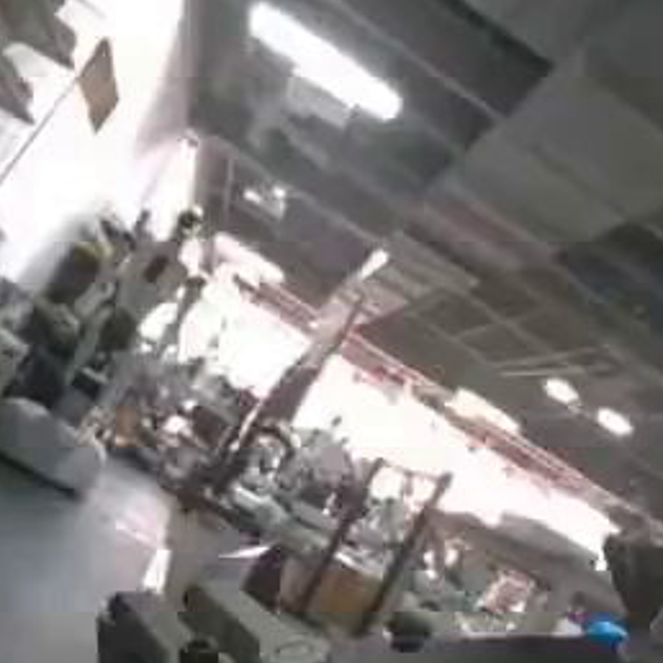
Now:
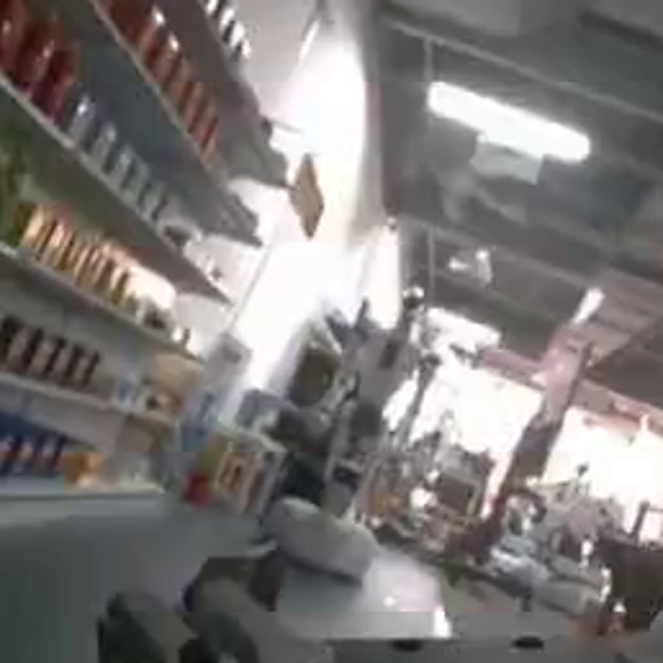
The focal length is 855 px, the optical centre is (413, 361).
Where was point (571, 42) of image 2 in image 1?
out of view
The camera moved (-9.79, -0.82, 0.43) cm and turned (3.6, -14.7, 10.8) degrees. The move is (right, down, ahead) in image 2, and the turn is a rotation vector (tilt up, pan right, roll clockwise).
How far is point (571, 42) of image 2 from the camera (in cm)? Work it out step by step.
In image 1: out of view, so can't triangulate
Depth ≈ 526.5 cm
